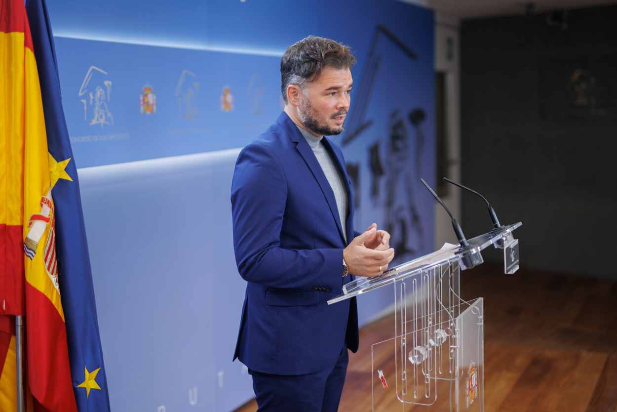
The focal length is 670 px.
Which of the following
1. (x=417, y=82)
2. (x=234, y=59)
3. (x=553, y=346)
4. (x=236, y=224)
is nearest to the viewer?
(x=236, y=224)

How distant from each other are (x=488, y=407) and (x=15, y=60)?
2.85 m

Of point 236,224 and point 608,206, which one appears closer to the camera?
point 236,224

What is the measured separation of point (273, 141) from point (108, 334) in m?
1.29

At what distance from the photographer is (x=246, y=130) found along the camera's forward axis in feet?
11.5

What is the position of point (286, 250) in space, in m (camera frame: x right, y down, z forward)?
(-0.06, 0.11, 1.72)

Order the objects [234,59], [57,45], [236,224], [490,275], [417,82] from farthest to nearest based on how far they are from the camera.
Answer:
[490,275], [417,82], [234,59], [57,45], [236,224]

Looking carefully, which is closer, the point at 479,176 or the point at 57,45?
the point at 57,45

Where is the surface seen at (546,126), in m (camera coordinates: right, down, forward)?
(2.36, -0.78, 6.66)

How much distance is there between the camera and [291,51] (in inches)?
74.3

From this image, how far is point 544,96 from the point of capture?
6629 millimetres

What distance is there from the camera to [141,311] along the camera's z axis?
2.84 m

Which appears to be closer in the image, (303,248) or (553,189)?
(303,248)

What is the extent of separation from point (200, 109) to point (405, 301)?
1680 millimetres

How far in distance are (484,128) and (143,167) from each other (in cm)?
495

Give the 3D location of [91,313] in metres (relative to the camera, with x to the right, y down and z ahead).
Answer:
(-0.67, 0.33, 2.08)

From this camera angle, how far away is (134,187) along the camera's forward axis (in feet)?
9.08

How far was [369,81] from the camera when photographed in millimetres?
4844

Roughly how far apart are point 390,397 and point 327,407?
25 centimetres

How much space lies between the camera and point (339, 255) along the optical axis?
5.76 ft

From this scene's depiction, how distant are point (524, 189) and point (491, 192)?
14.0 inches

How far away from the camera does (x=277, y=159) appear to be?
1.78 meters

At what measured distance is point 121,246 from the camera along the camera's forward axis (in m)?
2.72
